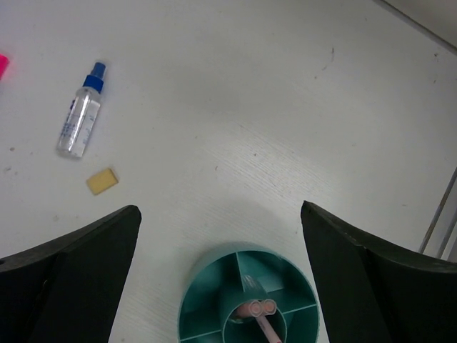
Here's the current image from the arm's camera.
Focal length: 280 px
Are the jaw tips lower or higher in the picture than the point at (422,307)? Higher.
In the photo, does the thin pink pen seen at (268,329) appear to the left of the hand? No.
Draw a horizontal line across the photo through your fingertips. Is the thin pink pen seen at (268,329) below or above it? Below.
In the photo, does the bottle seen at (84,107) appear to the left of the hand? Yes.
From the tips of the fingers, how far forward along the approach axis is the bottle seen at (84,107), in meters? Approx. 0.215 meters.
